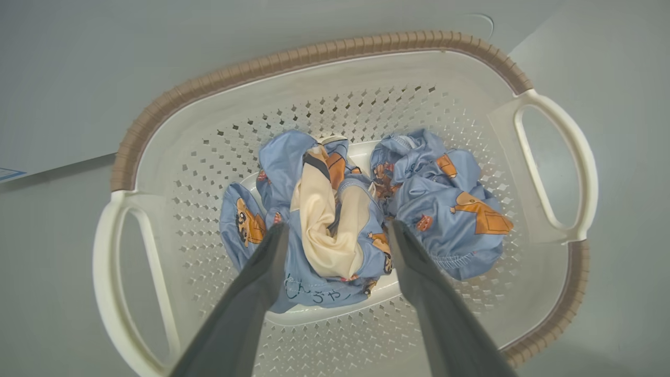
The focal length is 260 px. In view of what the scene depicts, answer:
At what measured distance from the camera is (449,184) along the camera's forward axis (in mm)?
221

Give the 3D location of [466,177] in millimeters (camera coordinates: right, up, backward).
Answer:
(111, 1, -218)

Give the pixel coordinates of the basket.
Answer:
(314,53)

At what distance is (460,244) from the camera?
19.4cm

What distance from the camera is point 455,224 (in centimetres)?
19.4

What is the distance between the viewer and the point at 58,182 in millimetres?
235

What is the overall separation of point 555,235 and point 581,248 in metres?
0.018

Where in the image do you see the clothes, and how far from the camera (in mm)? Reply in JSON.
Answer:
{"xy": [445, 193], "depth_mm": 204}

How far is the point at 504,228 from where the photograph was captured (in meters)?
0.188

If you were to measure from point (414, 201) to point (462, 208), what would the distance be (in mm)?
36

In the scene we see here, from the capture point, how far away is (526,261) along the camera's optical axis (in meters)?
0.206

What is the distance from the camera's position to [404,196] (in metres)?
0.226

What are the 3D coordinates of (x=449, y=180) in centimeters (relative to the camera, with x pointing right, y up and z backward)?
(9.8, -0.1, -22.1)

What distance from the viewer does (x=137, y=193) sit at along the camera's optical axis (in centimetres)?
15.7
